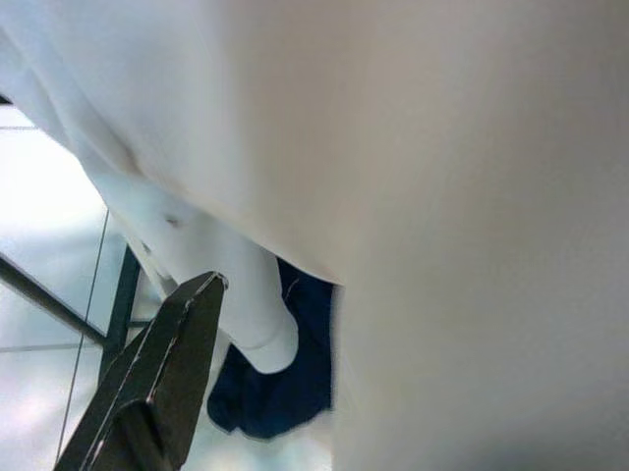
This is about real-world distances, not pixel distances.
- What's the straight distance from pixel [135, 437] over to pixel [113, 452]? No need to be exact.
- 5 millimeters
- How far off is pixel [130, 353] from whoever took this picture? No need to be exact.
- 75 millimeters
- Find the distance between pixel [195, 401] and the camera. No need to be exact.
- 87 millimeters
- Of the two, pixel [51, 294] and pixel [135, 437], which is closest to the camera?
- pixel [135, 437]
